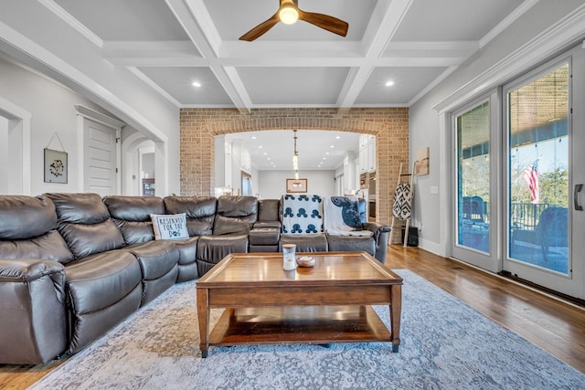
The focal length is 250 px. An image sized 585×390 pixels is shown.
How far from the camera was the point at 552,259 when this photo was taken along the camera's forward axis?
2361mm

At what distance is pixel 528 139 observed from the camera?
2.61 metres

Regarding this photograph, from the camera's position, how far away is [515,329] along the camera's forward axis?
1.71 m

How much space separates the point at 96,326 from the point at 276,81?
3.70 meters

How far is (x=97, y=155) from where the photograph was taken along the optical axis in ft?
15.1

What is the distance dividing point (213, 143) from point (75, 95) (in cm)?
227

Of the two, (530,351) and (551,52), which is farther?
(551,52)

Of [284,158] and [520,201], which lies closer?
[520,201]

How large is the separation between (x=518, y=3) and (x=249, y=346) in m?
3.84

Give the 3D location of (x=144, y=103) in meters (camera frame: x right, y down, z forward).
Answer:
(-2.33, -1.45, 3.91)

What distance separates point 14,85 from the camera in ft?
10.3

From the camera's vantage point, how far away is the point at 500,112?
2914 mm

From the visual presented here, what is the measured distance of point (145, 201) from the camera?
304cm

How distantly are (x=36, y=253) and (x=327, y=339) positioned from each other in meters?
2.04

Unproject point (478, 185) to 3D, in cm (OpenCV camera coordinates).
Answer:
(248, -12, 330)

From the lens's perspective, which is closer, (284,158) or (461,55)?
(461,55)

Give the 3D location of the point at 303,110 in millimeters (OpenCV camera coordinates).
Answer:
(211, -1710, 4977)

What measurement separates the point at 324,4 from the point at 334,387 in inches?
123

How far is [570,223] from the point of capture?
7.14 feet

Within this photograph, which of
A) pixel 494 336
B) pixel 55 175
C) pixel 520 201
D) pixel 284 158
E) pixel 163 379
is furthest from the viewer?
pixel 284 158

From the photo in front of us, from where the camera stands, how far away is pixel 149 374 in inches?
50.6

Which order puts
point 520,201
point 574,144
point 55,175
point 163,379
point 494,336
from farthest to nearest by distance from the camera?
point 55,175 > point 520,201 > point 574,144 > point 494,336 > point 163,379

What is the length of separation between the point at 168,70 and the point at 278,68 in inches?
63.9
